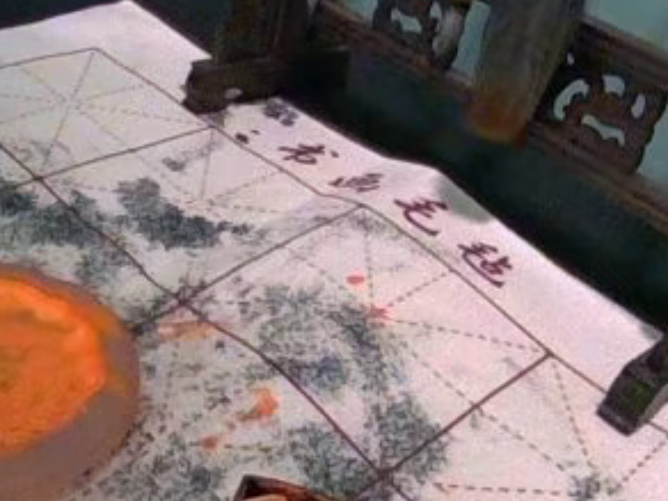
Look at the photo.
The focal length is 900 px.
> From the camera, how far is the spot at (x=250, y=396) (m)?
Looks like 0.292 meters.
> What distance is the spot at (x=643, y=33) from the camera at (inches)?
Looks like 18.0 inches.
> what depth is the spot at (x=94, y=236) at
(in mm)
The depth is 351 millimeters.
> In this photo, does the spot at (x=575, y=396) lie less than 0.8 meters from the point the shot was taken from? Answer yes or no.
yes
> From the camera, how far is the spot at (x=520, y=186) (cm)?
Somewhere near 43.8 centimeters.
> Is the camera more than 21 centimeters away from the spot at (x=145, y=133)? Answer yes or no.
yes
